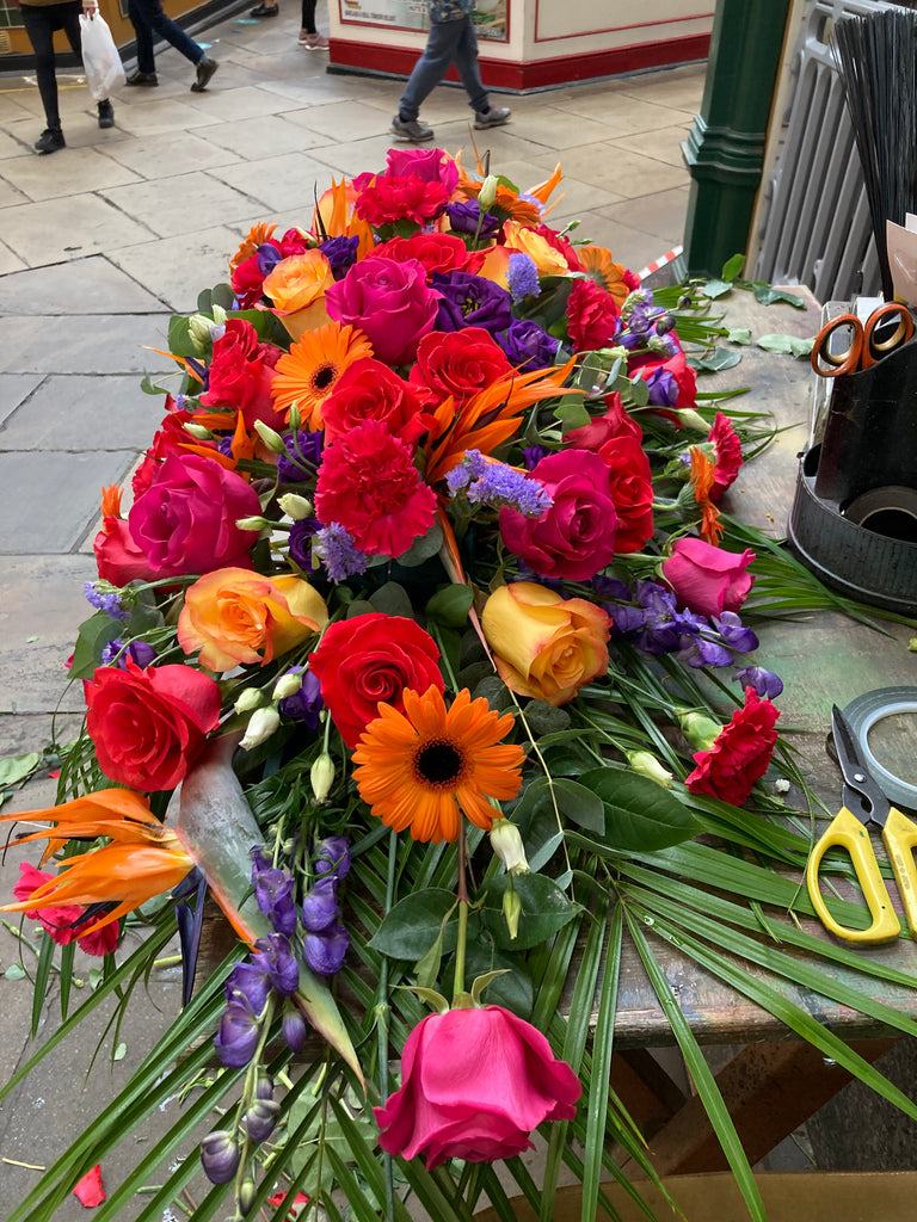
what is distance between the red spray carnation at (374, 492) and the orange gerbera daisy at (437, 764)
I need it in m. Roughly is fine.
Taking depth into account, the red spray carnation at (374, 492) and the orange gerbera daisy at (437, 764) are 0.16 m apart.
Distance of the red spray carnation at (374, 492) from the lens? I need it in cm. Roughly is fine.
From where the picture was taken, the red spray carnation at (374, 492) is about 73 cm away.
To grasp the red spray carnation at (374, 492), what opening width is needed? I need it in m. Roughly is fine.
Measured across, the red spray carnation at (374, 492) comes to 0.07 m.
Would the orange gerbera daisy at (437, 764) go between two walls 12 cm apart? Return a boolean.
true
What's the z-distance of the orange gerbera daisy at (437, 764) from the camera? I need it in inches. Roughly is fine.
The range from the camera to the orange gerbera daisy at (437, 764) is 27 in.
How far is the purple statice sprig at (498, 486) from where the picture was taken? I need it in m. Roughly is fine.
The estimated depth of the purple statice sprig at (498, 486) from the camera is 0.75 m.
